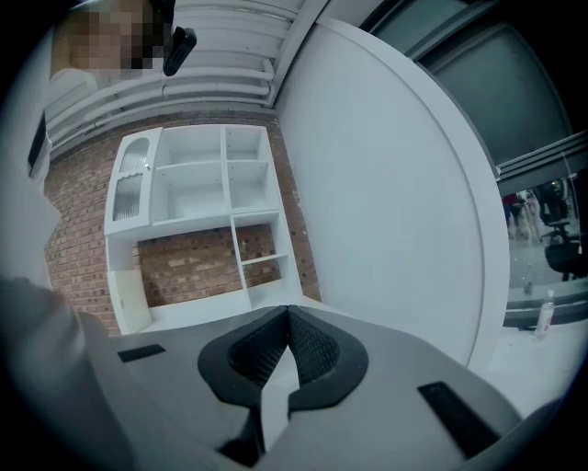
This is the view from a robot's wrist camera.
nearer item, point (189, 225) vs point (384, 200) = point (384, 200)
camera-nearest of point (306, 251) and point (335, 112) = point (335, 112)
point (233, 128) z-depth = 74 centimetres
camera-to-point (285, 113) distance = 112 centimetres
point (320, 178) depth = 89 centimetres
